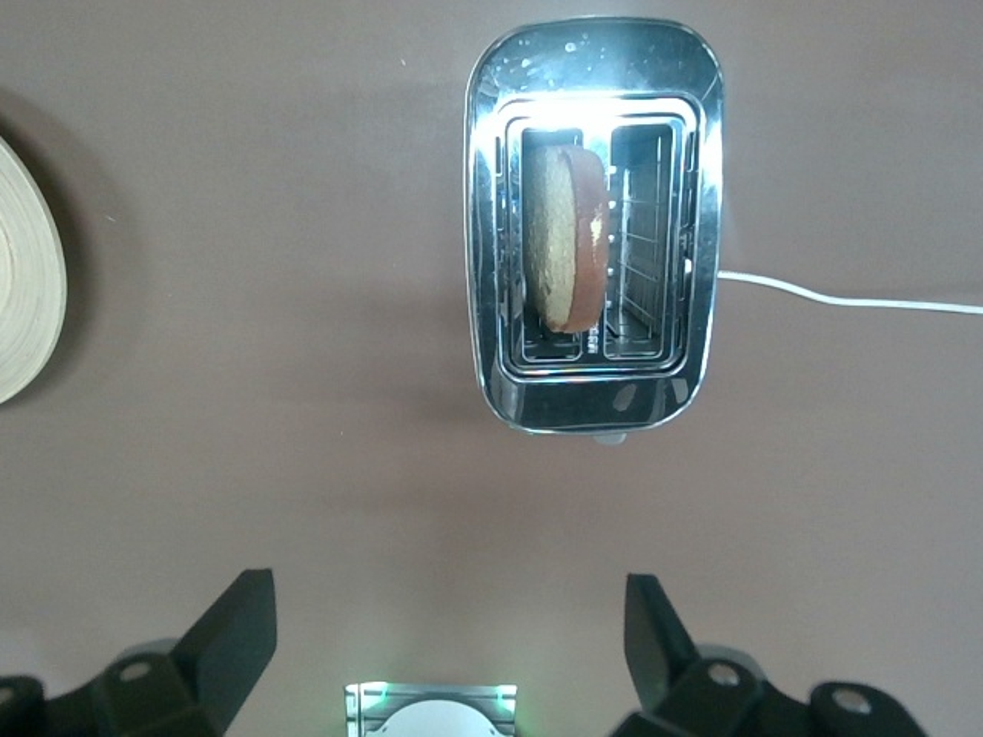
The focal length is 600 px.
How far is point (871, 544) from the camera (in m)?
0.630
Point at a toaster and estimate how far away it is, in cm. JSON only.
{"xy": [596, 396], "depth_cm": 38.4}
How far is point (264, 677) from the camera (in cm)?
67.1
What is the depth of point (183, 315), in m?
0.550
